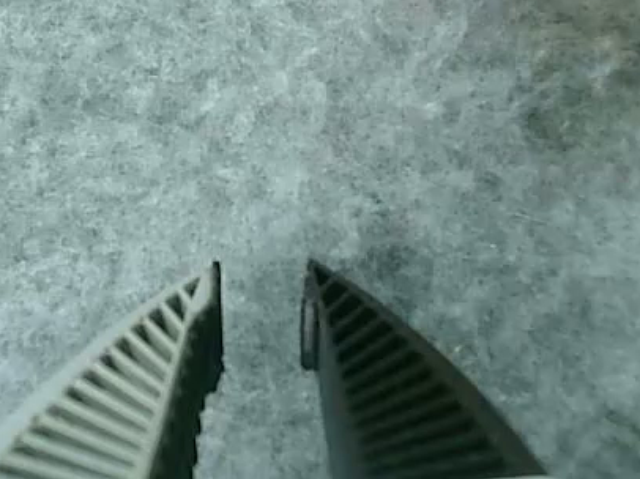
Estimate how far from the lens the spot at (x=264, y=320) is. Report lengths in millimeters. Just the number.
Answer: 156
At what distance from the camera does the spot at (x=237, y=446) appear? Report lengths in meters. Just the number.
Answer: 0.152
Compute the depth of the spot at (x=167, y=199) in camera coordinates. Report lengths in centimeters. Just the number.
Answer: 16.0
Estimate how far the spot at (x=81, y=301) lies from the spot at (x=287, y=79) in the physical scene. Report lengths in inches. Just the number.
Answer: 2.7
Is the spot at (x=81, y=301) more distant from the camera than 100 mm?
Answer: yes
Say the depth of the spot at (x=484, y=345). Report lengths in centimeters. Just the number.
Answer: 15.5
